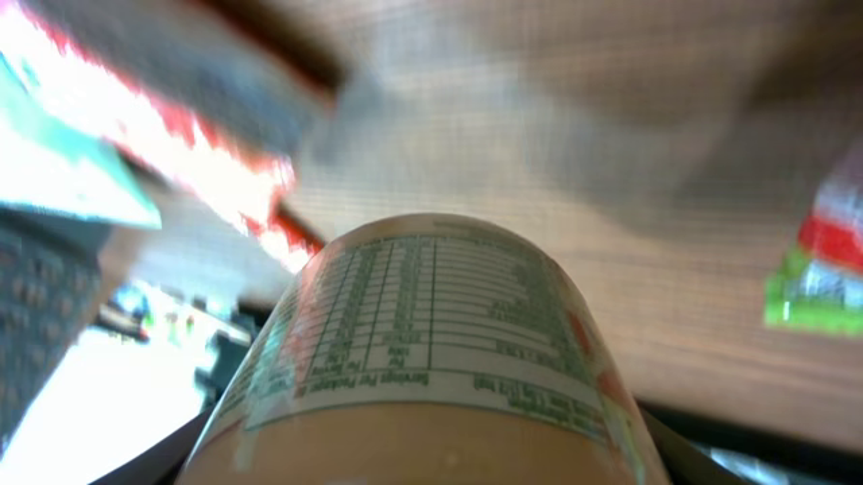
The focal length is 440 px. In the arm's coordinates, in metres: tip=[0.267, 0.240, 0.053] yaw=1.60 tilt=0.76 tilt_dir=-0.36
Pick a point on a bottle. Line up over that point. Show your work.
Bottle: at (432, 336)
Spot straight below the gripper: (508, 167)
Offset right in the image ≈ -0.001 m
Offset up in the image ≈ 0.035 m (measured in the arm's xy plane; from this camera angle, the point appears below the landing spot)
Image right, in the arm's axes = (cos(yaw), sin(yaw)) = (cos(1.60), sin(1.60)) = (-0.029, 1.000)
Image up, in the arm's axes = (-sin(yaw), cos(yaw)) = (-1.000, -0.029)
Move = offset right * image right + offset up * image up = -0.001 * (-0.029, 1.000) + 0.035 * (-1.000, -0.029) = (-0.035, -0.002) m
Target = tip + move = (0.267, 0.240) + (-0.035, -0.002) = (0.232, 0.238) m
Distance to move = sqrt((-0.035)^2 + (-0.002)^2) = 0.035 m
Lined up already (within 0.02 m)? 0.035 >= 0.02, so no
